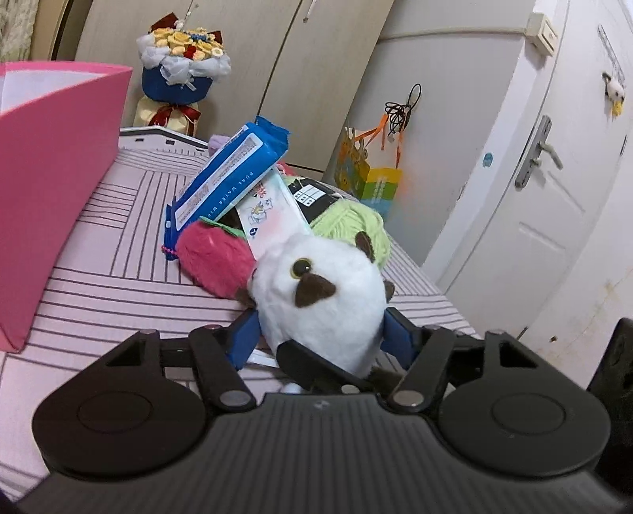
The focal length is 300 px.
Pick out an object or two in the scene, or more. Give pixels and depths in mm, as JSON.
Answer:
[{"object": "white plush cat", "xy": [317, 293], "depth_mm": 131}]

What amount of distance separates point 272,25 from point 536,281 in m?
1.363

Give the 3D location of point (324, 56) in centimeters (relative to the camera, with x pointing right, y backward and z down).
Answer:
(1.5, -91.5, -68.0)

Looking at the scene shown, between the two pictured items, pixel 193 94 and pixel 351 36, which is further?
pixel 351 36

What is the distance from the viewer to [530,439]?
0.038 m

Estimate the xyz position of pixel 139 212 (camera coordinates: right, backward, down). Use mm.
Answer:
(-158, -224, -28)

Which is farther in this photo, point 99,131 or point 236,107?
point 236,107

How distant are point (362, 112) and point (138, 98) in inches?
32.02

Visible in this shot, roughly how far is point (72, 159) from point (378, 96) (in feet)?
3.395

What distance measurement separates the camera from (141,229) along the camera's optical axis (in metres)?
0.207

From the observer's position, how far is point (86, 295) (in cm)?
13.2

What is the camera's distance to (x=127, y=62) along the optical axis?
25.33 inches

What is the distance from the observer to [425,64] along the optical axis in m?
0.767

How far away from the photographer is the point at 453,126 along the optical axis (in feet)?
2.151

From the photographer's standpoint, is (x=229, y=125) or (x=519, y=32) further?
(x=229, y=125)

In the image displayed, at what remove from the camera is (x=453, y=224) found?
26.06 inches

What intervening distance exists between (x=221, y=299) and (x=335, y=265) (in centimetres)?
8.9

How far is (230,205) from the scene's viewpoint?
20.4 centimetres
